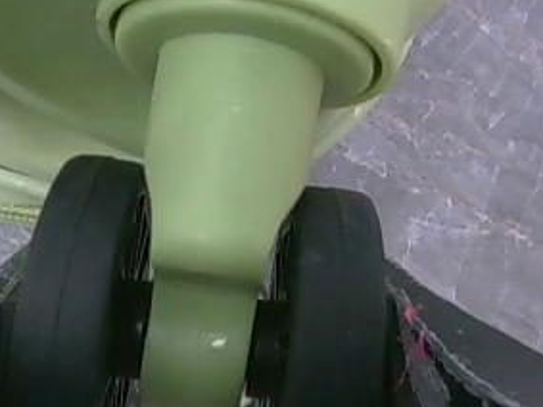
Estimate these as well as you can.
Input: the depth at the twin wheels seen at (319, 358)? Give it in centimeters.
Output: 10.2 cm.
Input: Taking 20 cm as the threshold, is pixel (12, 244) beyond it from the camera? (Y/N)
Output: Y.
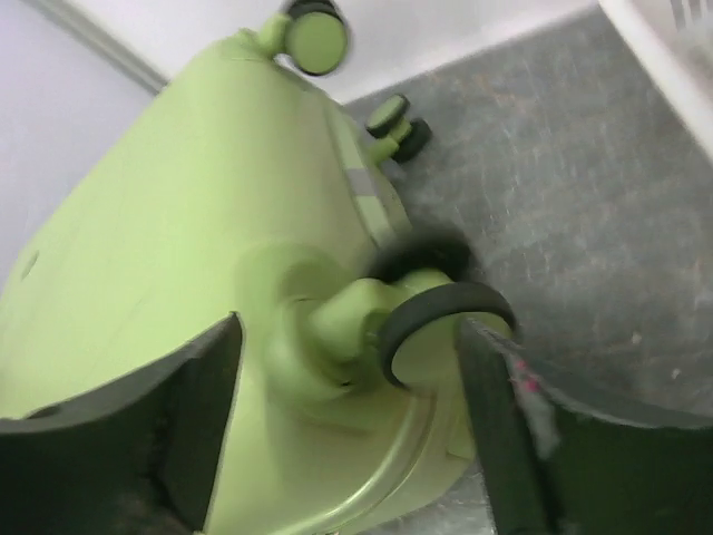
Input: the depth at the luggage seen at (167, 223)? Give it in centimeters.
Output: 25.6 cm.
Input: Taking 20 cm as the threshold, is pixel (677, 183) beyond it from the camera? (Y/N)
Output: Y.
